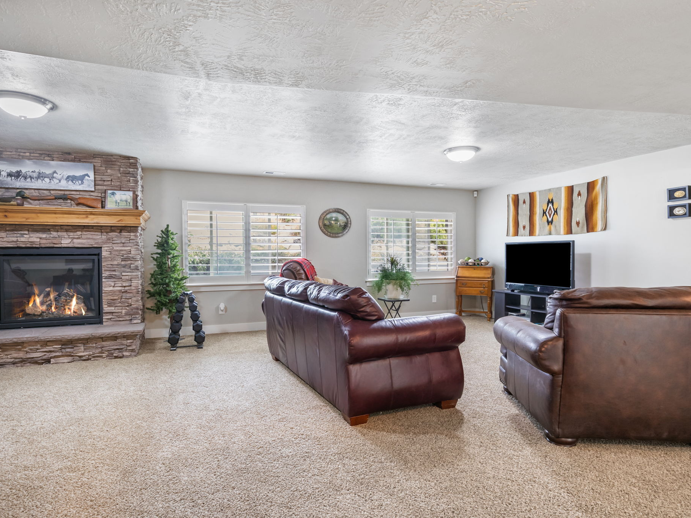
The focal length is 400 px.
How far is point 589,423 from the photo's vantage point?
229 centimetres

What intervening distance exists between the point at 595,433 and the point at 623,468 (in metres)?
0.23

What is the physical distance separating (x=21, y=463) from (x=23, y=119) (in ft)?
8.89

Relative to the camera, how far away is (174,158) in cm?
475

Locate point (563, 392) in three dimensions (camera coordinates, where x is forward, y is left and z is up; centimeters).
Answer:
(227, -122, -75)

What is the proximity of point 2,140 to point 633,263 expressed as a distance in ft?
23.0

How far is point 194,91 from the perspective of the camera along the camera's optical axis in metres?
2.78

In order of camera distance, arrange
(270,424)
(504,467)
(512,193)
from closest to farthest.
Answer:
(504,467)
(270,424)
(512,193)

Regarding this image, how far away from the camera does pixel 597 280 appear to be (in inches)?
207

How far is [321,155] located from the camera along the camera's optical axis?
15.3 ft

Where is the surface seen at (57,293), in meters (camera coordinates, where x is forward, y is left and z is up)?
(4.50, 3.30, -0.39)

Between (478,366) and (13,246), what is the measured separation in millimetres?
5065

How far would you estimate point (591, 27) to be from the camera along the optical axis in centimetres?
167

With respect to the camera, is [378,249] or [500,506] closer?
[500,506]

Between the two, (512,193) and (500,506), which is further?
(512,193)

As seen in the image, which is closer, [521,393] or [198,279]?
[521,393]

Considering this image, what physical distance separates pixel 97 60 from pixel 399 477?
98.7 inches

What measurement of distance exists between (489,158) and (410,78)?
3057 millimetres

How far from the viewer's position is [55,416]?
2.76 meters

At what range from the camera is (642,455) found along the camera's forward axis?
7.29 feet

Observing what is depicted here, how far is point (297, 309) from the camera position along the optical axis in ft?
10.9

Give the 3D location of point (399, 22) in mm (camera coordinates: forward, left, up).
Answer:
(1607, -218, 953)

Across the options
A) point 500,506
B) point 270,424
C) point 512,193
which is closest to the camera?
point 500,506
